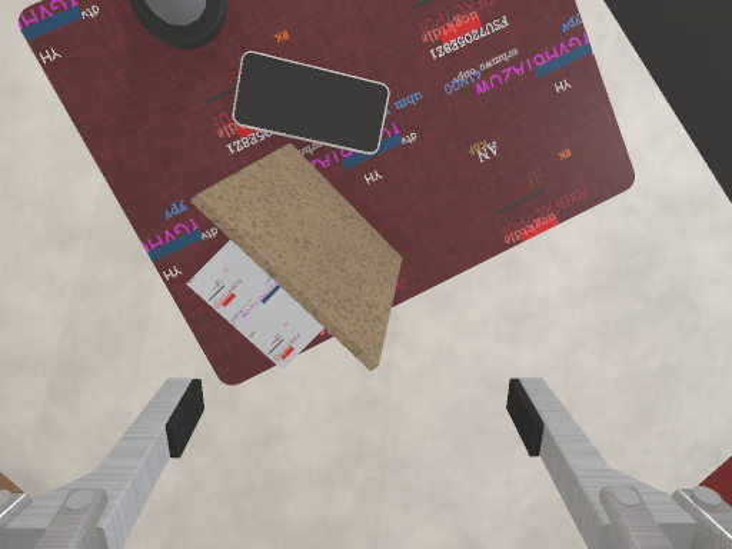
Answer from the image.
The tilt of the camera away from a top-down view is 11°.
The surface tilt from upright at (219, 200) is 24°.
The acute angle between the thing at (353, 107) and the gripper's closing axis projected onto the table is 11°.
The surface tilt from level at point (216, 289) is 0°.
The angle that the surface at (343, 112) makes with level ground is 0°.
